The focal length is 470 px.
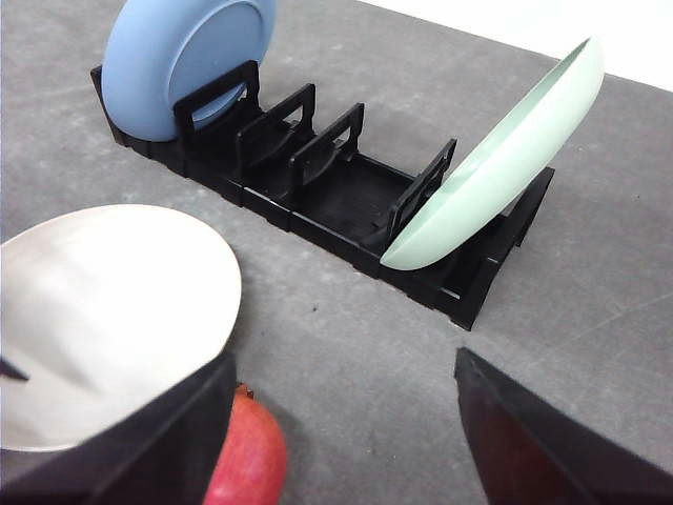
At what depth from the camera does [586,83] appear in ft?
0.83

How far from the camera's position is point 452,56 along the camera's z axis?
64.8cm

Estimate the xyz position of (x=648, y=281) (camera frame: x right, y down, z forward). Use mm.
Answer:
(253, 25, 399)

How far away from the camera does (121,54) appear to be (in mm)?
357

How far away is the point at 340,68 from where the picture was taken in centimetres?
61.3

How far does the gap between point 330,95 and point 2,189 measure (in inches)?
13.85

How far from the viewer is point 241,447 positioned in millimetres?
230

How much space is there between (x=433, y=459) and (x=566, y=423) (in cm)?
23.3

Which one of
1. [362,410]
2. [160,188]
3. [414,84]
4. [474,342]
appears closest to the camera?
[362,410]

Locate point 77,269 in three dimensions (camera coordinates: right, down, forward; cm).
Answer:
(-21.5, 1.5, 38.2)

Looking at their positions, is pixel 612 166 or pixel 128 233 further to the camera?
pixel 612 166

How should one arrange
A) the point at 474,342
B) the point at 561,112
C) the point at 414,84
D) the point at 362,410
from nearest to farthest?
the point at 561,112, the point at 362,410, the point at 474,342, the point at 414,84

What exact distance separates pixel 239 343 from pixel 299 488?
10.9 centimetres

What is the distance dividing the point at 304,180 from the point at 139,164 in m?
0.18

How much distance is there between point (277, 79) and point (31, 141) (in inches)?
10.90

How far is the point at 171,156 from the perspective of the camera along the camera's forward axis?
1.501ft

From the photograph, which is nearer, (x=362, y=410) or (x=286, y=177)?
(x=362, y=410)

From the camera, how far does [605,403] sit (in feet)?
1.07

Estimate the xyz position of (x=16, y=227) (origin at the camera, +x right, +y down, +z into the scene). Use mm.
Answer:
(-284, -20, 412)

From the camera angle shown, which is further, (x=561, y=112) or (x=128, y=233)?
(x=128, y=233)

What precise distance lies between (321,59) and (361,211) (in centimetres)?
29.4

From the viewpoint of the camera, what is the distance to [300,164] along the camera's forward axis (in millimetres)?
377

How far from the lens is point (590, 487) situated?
0.07 m
